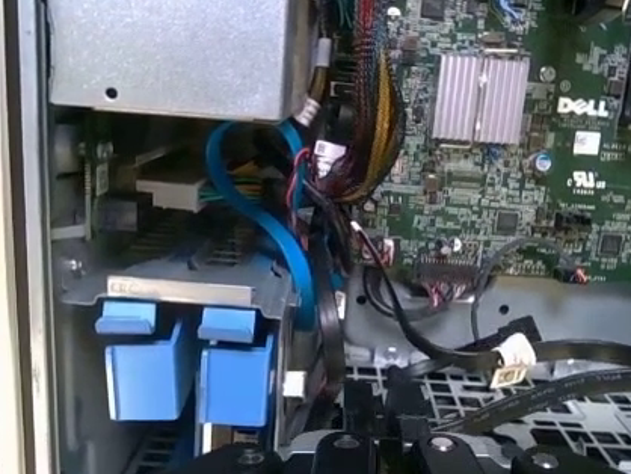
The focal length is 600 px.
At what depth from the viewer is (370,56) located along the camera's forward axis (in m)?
0.22

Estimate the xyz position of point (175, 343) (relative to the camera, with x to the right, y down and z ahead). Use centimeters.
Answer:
(-4.4, 3.3, 18.9)

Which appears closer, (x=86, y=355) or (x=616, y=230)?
(x=86, y=355)

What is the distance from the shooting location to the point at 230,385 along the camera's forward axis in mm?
189

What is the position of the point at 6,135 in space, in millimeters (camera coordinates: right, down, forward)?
(-81, -27, 157)

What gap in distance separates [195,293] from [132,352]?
0.092ft

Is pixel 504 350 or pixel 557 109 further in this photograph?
pixel 557 109

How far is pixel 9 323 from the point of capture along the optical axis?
0.560 ft

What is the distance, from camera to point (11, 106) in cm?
16.0

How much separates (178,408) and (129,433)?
0.09 m

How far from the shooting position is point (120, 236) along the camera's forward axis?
214 millimetres

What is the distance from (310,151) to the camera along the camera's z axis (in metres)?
0.22

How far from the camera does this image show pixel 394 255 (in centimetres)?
31.8

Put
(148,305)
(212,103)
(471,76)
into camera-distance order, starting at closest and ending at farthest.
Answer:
1. (212,103)
2. (148,305)
3. (471,76)

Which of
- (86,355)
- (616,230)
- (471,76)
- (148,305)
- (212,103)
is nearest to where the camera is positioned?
(212,103)

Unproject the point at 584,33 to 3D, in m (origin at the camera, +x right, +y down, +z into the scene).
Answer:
(0.133, -0.100, 0.286)

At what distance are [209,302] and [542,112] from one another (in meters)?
0.20

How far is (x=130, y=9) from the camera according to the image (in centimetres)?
15.3

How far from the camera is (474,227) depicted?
313mm

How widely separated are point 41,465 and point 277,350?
79 mm

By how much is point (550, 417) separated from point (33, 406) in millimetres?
238

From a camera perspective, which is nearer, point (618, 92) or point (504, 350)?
point (504, 350)

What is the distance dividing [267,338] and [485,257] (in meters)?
0.17
